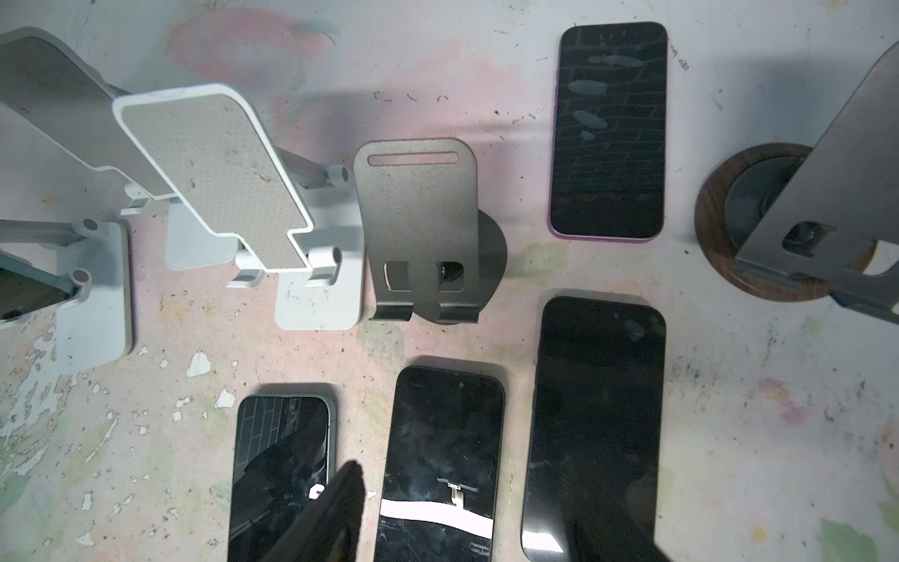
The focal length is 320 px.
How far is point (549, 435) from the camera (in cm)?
19.1
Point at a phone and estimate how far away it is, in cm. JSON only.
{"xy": [607, 194], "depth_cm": 20.9}
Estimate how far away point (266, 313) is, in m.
0.240
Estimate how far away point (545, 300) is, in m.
0.211
